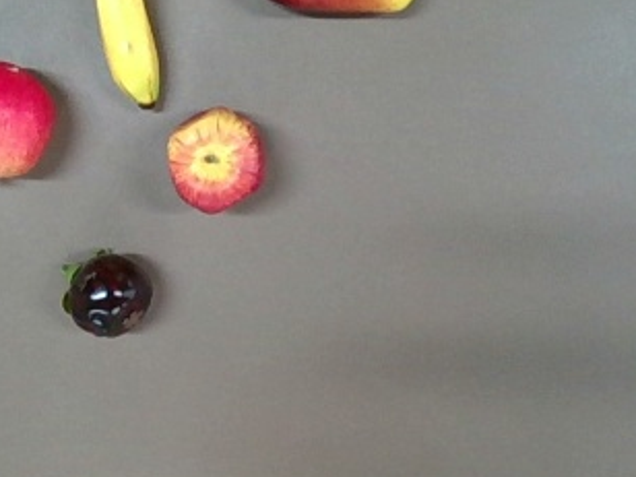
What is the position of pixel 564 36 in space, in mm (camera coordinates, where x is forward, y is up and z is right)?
(591, 144, 175)

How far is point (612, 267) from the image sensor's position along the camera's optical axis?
2.019ft

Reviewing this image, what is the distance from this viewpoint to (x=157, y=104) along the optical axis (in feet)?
1.92

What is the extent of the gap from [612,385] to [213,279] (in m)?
0.32

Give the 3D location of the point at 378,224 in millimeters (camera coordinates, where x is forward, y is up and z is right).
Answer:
(605, 10, 45)

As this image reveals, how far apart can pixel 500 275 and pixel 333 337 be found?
0.441ft

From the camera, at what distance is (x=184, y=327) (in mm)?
611

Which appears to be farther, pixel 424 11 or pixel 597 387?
pixel 597 387

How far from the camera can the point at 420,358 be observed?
62.0 cm

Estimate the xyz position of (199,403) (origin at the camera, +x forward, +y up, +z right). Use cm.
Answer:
(61.9, -13.0, -9.4)

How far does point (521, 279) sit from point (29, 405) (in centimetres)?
39.4

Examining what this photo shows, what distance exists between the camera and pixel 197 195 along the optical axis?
53.4cm

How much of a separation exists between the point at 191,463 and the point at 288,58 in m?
0.32

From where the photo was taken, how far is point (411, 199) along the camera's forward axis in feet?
1.98

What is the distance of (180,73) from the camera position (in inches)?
23.00

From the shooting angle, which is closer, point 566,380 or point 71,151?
point 71,151

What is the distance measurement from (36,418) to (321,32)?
370 millimetres

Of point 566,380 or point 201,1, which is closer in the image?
point 201,1

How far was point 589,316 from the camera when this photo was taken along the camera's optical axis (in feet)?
2.03

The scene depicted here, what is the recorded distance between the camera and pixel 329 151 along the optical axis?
0.60 meters

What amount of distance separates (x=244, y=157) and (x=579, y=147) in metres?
0.25
